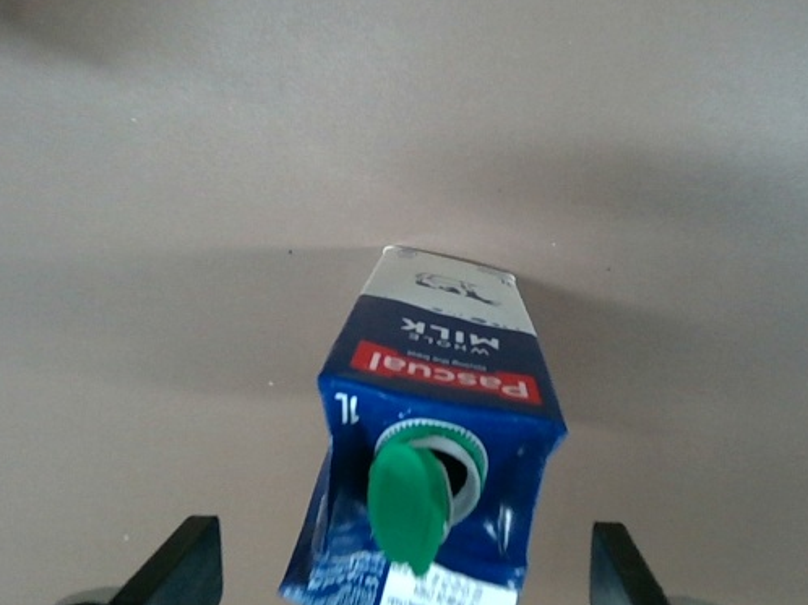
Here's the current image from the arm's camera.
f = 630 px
Operator: Should the gripper go up or down in the onboard camera view so it's aimed squarely at the milk?
Robot: up
Operator: sideways offset the milk vs gripper
In centimeters, please. Number only. Positive means right.
Robot: 0.8
